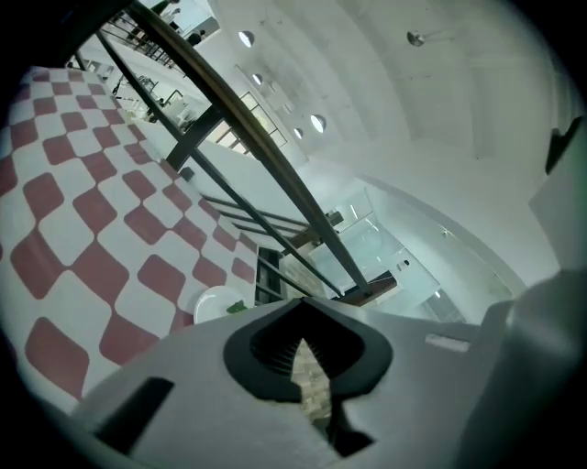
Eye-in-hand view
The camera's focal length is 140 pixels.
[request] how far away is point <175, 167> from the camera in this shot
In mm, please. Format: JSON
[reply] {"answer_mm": 414}
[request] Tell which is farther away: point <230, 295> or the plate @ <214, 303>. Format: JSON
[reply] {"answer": "point <230, 295>"}
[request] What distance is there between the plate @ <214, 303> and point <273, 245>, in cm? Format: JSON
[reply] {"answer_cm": 231.4}
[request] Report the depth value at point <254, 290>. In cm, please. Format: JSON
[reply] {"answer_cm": 39.3}
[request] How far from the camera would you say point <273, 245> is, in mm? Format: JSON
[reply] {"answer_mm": 2563}
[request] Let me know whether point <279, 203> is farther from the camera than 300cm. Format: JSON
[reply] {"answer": false}
